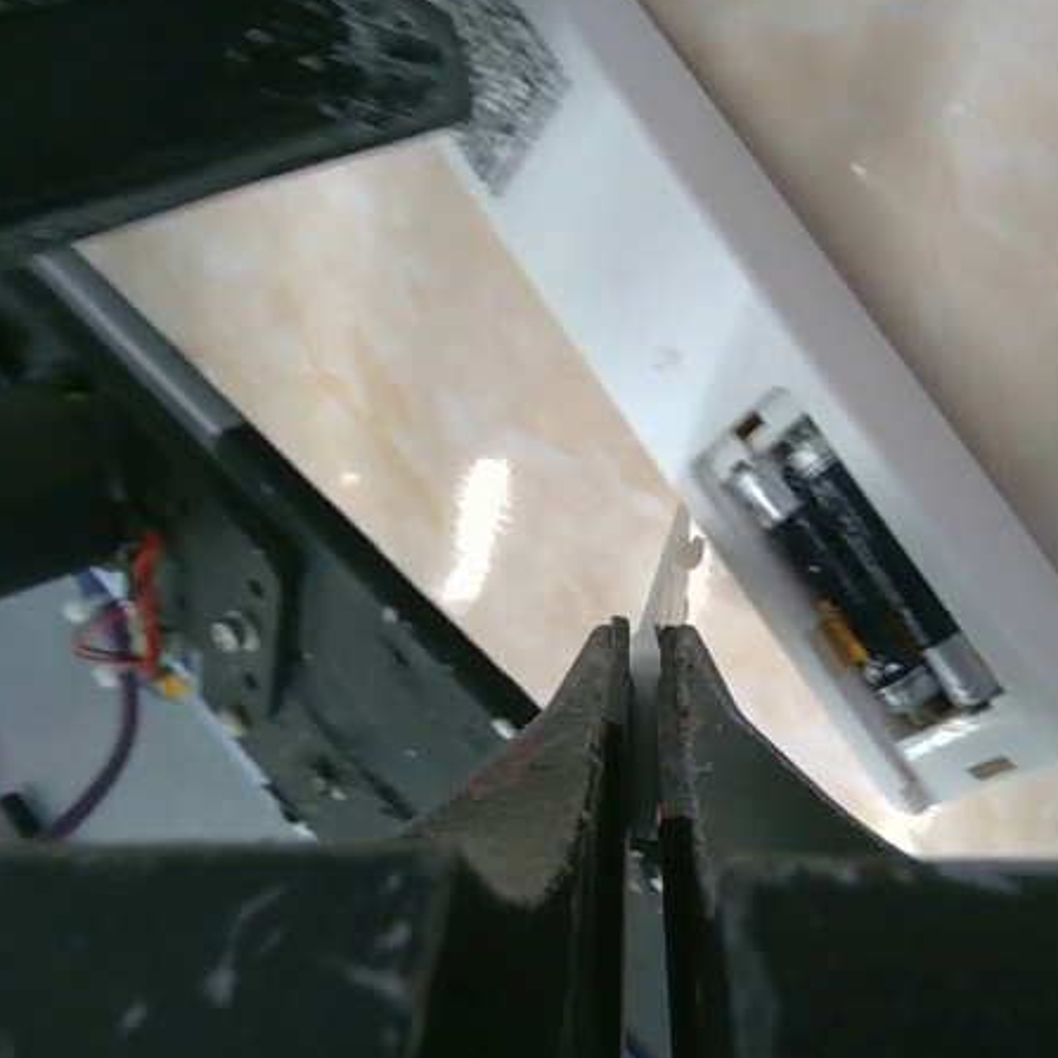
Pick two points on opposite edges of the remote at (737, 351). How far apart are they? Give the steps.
Actual size ≈ 3.9 cm
Edge pixels: (630, 425), (843, 279)
Size in pixels = √((843 − 630)² + (425 − 279)²) = 258 px
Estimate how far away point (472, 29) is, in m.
0.153
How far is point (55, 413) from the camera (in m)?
0.306
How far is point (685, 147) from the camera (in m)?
0.140
